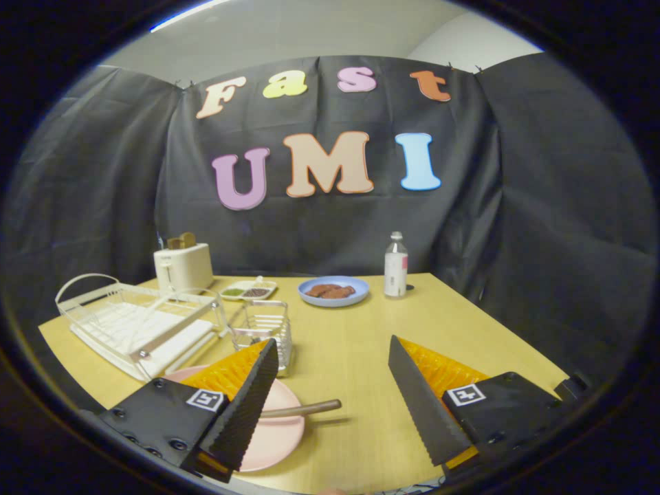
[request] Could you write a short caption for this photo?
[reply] A robot gripper reaches over a table set with kitchen items in front of black curtains.
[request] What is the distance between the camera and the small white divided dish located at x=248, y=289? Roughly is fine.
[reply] roughly 64 cm
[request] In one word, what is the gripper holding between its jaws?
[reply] Nothing
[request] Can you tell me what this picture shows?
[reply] It shows a wide-angle view of an open two-jawed gripper over a light wooden table with a toaster, plates, racks and a bottle, with colourful letters hung on black cloth behind.
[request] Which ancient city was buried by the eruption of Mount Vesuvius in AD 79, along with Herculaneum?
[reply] Pompeii
